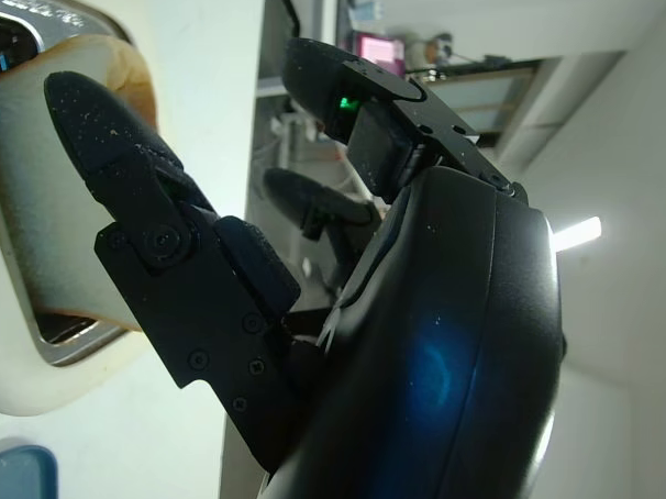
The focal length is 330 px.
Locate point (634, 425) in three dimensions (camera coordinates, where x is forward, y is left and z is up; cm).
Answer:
(294.3, -268.2, -156.9)

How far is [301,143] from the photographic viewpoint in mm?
3094

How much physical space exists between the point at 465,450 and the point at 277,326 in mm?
41

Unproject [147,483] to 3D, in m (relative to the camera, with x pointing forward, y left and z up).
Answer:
(0.378, 0.215, -0.271)

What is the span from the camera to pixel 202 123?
1.521 ft

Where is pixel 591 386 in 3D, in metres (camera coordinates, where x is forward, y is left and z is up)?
(3.368, -2.596, -1.373)

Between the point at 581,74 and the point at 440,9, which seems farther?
the point at 581,74

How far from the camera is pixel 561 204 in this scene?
3909 millimetres

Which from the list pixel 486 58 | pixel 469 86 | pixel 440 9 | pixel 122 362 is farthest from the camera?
pixel 469 86

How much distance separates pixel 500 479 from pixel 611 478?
4394 millimetres

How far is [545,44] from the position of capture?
300.7cm

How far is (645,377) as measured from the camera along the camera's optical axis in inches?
113.98

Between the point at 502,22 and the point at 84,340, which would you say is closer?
the point at 84,340

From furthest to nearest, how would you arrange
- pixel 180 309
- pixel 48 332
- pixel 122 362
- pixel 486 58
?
pixel 486 58 → pixel 122 362 → pixel 48 332 → pixel 180 309

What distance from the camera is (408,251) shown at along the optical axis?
0.062m

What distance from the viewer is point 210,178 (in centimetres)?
48.6

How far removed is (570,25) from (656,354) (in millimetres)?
2918

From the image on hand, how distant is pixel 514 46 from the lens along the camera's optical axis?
3.038 metres

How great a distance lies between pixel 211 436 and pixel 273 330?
1.739 ft

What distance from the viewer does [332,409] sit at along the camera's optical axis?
57 millimetres

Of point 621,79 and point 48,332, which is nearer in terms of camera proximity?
point 48,332

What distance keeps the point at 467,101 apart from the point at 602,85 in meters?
1.312

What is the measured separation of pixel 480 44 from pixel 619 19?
1122 mm
